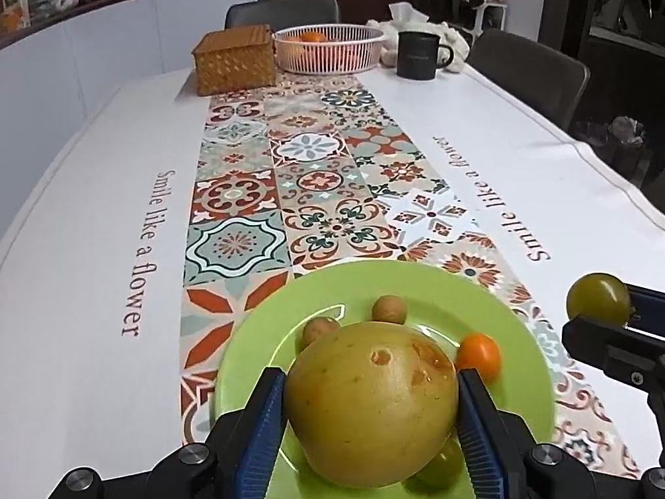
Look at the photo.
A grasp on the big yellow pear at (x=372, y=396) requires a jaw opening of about 4.5 cm.
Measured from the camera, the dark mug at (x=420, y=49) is 72.5 cm away.
